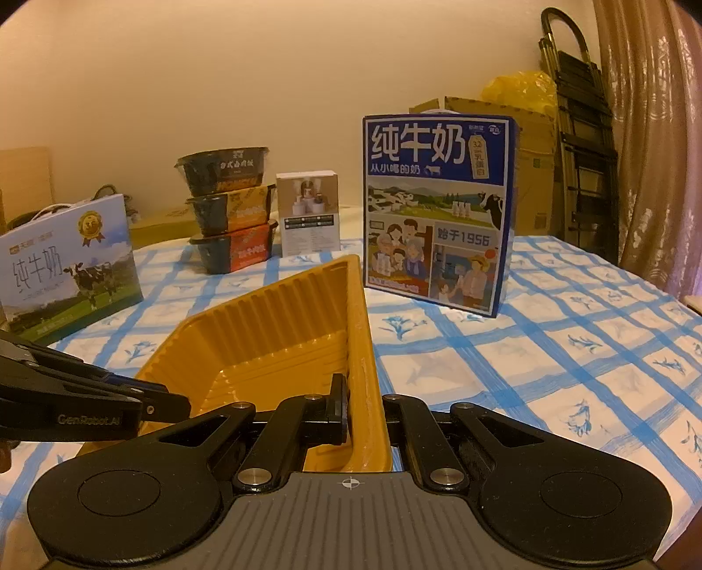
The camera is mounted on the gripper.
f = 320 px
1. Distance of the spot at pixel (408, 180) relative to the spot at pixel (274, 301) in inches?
10.7 inches
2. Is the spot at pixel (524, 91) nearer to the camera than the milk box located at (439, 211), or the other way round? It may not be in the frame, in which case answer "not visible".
The milk box located at (439, 211)
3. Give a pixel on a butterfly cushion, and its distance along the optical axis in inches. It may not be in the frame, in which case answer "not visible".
not visible
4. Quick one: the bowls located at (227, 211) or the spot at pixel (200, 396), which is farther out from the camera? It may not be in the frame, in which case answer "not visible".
The bowls located at (227, 211)
